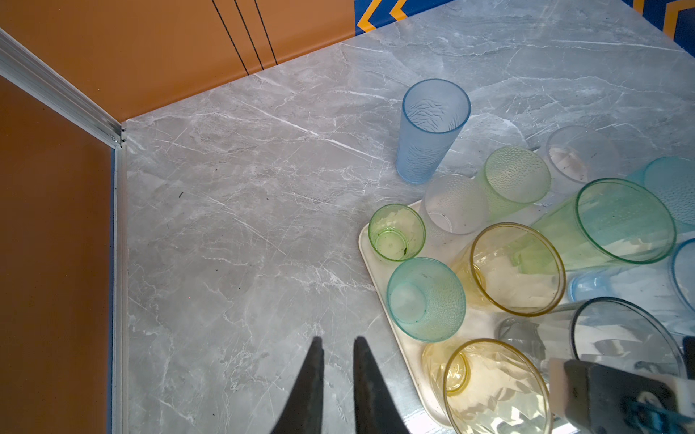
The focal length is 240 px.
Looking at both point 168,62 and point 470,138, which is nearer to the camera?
point 470,138

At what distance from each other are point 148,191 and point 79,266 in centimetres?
15.6

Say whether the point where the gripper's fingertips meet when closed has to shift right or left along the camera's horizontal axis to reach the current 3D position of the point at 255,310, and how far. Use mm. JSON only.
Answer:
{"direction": "left", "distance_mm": 129}

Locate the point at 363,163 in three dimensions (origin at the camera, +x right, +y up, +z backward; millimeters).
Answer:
(46, 85, -452)

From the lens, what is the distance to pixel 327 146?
1.551 feet

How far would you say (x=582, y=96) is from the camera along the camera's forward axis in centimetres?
45.3

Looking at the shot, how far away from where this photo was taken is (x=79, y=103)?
49.8cm

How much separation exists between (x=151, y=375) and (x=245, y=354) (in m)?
0.145

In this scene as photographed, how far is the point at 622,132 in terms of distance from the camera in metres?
0.421

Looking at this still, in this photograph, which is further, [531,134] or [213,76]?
[213,76]

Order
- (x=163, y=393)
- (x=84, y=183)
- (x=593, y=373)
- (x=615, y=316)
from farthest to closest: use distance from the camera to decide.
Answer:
(x=84, y=183) > (x=163, y=393) > (x=615, y=316) > (x=593, y=373)

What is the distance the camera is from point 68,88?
479mm

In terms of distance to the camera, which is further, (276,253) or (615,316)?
(276,253)

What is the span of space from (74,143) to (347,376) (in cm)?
65.5

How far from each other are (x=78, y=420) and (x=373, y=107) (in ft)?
2.160

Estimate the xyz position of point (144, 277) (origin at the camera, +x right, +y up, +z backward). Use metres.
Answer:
(-0.333, -0.105, -0.418)

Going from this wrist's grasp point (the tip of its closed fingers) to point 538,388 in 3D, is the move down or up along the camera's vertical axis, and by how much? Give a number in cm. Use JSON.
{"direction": "down", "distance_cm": 8.4}

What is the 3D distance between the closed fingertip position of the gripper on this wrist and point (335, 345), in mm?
289

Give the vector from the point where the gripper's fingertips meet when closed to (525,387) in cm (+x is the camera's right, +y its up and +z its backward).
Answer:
(16.1, -9.1, -11.6)

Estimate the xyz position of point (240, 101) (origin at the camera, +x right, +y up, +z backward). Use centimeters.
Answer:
(-21.6, 22.7, -53.5)

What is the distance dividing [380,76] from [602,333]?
19.74 inches

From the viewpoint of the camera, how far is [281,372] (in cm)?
34.8

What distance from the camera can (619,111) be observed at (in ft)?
1.428

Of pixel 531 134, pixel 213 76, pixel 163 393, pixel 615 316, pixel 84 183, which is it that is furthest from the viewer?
pixel 213 76

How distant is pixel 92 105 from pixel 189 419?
1.994 feet

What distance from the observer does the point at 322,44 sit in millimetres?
583

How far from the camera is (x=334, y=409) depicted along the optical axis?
0.327 m
